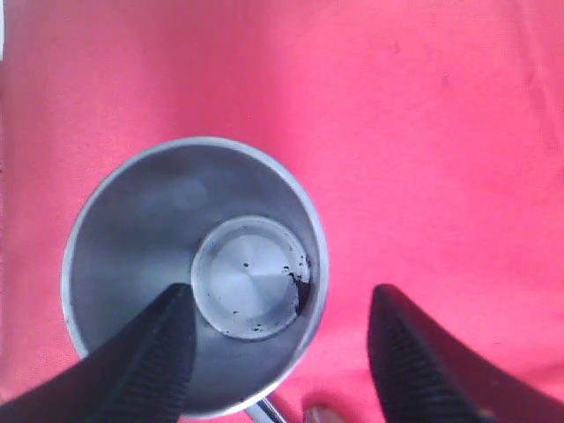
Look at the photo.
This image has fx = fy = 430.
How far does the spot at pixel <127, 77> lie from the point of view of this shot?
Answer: 225 mm.
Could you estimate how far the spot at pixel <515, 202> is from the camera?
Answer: 185 mm.
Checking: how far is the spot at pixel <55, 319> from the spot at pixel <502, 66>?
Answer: 235 mm.
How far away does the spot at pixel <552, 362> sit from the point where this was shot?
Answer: 171 mm.
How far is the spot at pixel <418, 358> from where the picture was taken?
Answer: 82 mm.
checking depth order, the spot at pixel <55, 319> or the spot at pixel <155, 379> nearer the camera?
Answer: The spot at pixel <155, 379>.
